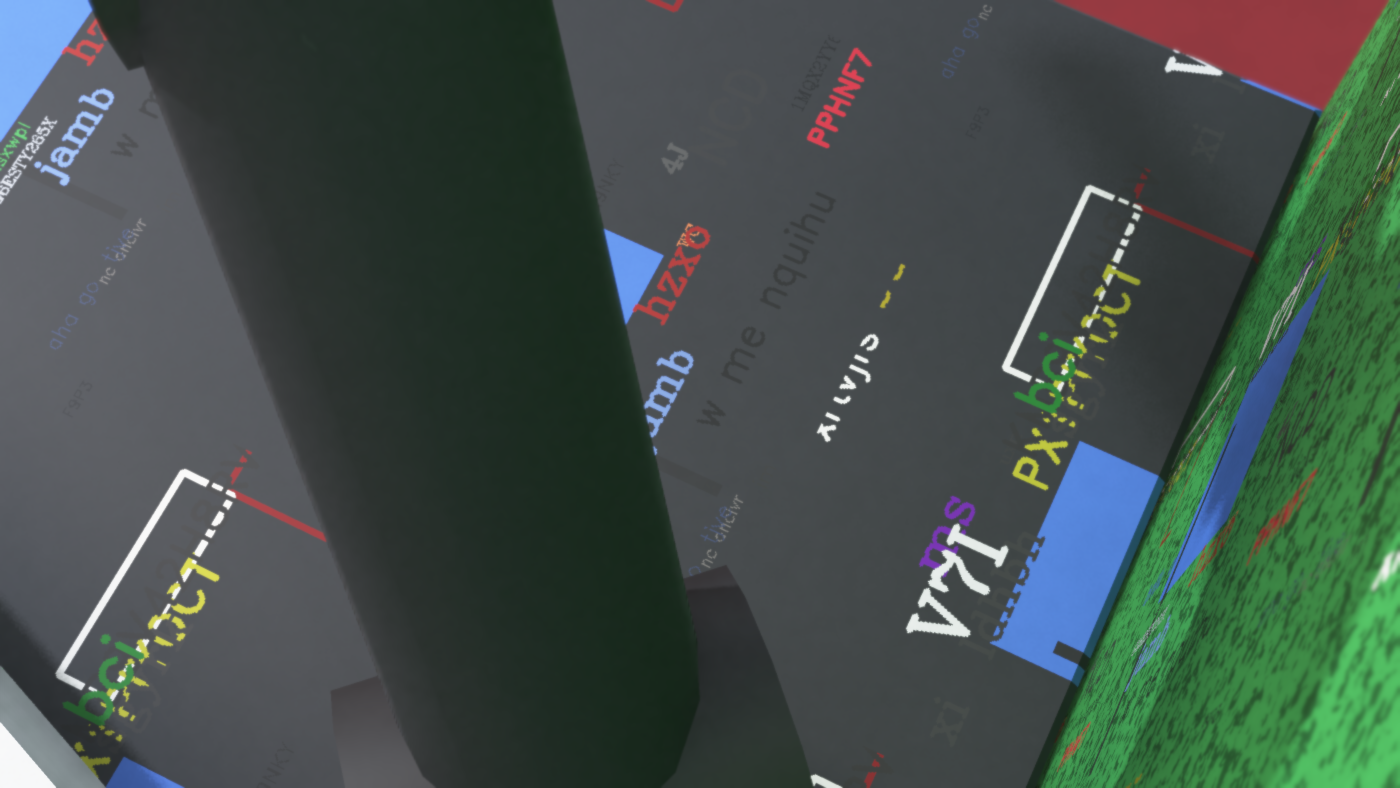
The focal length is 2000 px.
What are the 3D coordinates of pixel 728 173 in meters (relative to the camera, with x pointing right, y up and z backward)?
(0.007, 0.054, -0.485)

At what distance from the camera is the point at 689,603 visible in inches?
11.53

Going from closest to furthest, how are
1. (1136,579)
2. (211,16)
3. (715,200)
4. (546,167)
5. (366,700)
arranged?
(211,16)
(546,167)
(366,700)
(1136,579)
(715,200)

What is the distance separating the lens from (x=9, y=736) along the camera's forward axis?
359 millimetres

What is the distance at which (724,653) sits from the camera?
0.28 m

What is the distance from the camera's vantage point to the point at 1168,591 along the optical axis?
0.36 meters

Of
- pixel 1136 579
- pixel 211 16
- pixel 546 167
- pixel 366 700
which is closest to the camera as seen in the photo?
pixel 211 16

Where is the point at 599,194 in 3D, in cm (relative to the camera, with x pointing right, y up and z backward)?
(-2.4, 4.8, -48.3)

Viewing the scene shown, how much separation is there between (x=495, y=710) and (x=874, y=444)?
0.22m

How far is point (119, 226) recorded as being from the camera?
18.88 inches

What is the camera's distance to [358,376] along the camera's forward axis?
0.22 m

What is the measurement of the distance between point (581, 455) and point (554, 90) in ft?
0.15

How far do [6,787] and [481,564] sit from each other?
0.528 ft

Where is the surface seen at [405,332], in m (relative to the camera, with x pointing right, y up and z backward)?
(-0.032, 0.007, -0.215)

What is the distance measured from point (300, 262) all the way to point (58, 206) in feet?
0.97

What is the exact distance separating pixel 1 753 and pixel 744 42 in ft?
0.81

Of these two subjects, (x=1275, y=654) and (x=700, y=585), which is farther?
(x=700, y=585)

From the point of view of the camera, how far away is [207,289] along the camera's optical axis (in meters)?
0.47

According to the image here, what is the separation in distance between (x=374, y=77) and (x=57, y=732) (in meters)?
0.28

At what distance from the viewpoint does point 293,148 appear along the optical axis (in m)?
0.20

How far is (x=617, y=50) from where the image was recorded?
0.50 metres

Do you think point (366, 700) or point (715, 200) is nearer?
point (366, 700)
